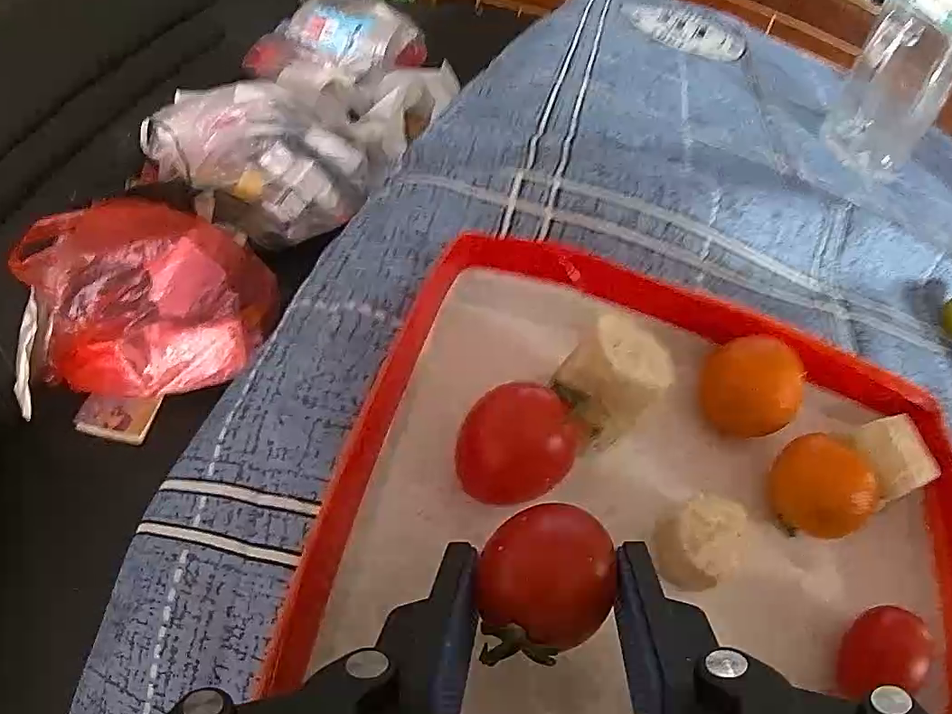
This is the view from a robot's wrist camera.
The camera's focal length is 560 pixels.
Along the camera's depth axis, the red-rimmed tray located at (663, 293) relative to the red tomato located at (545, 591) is farther.
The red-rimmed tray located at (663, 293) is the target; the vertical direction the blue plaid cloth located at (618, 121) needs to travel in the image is down.
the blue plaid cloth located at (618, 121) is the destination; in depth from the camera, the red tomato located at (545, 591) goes farther
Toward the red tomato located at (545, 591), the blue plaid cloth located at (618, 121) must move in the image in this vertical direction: down.
